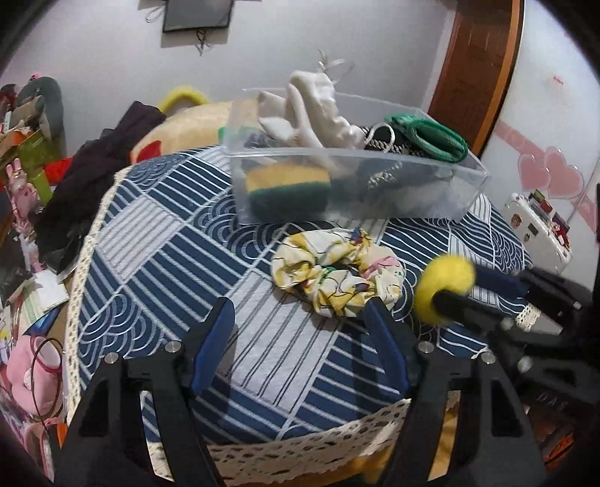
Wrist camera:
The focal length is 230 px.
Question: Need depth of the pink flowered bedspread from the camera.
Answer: no pink flowered bedspread in view

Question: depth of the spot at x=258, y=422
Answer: 9.3 centimetres

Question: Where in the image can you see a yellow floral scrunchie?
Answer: x=334, y=270

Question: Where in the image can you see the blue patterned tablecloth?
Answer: x=158, y=240

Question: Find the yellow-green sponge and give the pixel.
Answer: x=287, y=187

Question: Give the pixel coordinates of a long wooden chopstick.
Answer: not visible

